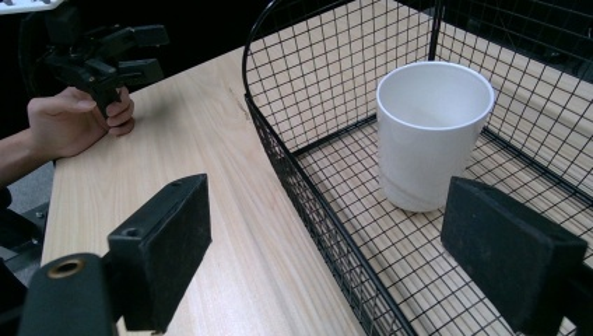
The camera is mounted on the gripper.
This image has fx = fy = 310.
1. Camera distance of the cup (inches)? Round it. Write numbers in words.
Seven inches.
2. Can the hand, opened 3 inches, get around the cup?
Yes.
3. The length of the cup is what (inches)? Round it. Write numbers in words.
Four inches.
